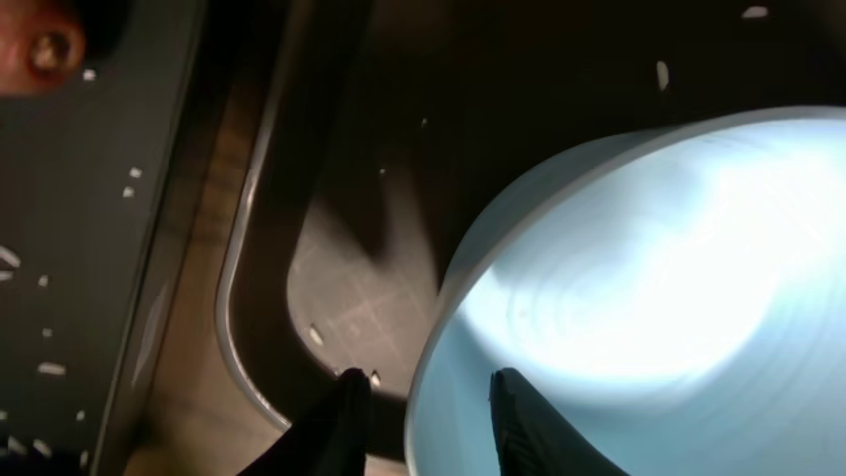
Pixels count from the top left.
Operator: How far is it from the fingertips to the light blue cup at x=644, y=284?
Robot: Measured from the fingertips, the light blue cup at x=644, y=284 is 2.8 inches away.
